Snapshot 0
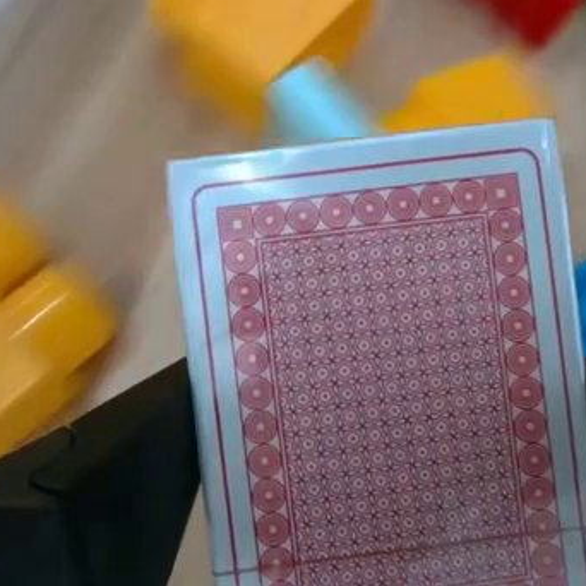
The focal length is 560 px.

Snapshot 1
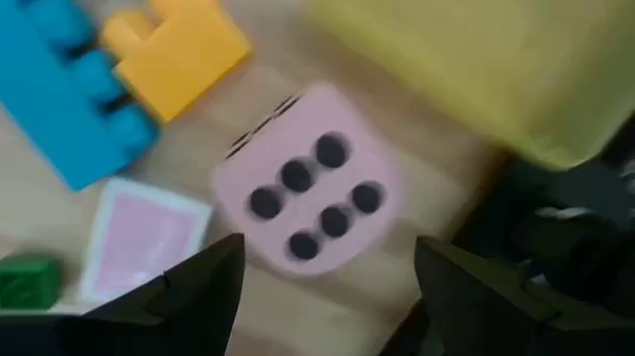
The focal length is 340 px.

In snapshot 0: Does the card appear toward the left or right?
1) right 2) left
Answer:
1
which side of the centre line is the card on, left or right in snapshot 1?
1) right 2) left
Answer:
2
